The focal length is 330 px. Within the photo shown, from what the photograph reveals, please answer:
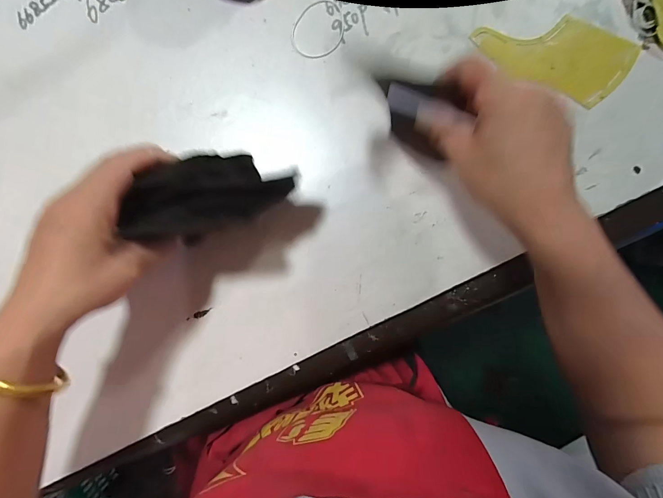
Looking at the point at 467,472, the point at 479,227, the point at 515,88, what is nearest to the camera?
the point at 467,472

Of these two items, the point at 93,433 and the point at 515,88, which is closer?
the point at 515,88

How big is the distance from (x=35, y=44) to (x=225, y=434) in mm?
460

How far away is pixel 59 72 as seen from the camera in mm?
333

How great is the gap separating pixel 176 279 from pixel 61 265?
120 mm

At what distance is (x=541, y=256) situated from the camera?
225 mm

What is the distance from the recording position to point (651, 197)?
1.033 feet

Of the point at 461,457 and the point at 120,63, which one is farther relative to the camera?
the point at 120,63

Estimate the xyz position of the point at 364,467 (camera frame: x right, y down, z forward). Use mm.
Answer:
(18, 118, 179)

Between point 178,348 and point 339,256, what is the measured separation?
7.39 inches

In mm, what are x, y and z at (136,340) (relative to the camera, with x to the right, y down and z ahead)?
(-197, 92, 337)

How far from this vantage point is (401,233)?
12.76 inches

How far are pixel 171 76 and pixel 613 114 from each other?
437 mm

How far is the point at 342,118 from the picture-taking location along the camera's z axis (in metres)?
0.33

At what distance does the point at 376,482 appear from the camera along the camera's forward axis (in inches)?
6.59

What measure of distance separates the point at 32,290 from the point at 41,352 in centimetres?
4.2

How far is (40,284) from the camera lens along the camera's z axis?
209 mm

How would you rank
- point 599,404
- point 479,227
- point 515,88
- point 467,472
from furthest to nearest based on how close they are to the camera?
point 479,227 > point 599,404 > point 515,88 > point 467,472

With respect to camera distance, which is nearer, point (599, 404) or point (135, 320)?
point (599, 404)

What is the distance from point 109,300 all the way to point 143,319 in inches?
4.29

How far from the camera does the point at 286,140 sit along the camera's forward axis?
33.0 centimetres

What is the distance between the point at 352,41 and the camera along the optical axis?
0.33 meters

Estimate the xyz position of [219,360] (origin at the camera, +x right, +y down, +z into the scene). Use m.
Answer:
(-0.113, 0.112, 0.335)
